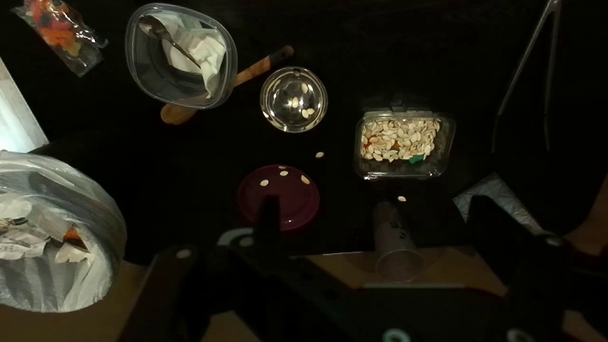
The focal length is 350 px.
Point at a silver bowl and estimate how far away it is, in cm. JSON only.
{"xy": [281, 98], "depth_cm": 64.1}
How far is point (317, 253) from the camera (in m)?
0.928
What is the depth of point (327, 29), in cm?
61.1
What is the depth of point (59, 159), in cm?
54.3
